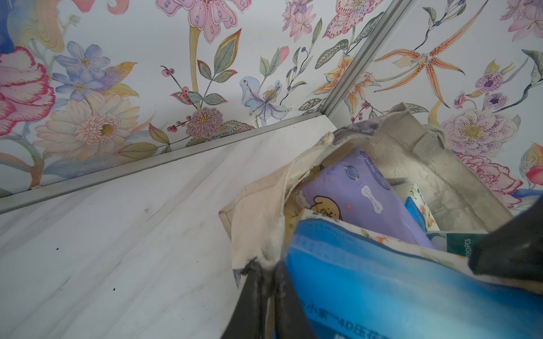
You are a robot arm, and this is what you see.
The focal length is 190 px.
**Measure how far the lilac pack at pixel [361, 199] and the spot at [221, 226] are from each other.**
283 mm

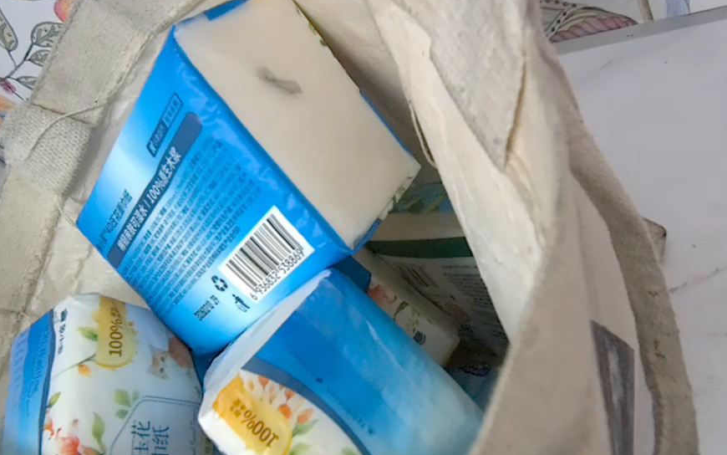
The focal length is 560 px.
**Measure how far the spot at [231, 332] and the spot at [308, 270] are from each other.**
47 mm

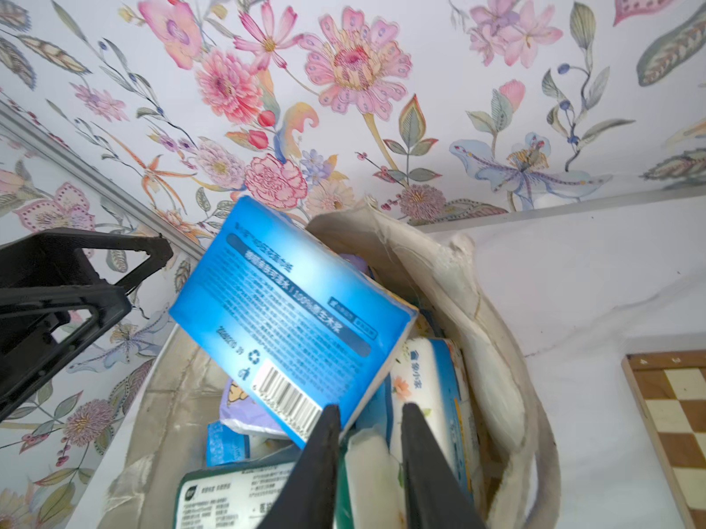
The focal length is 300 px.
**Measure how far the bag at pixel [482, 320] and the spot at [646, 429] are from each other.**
287 mm

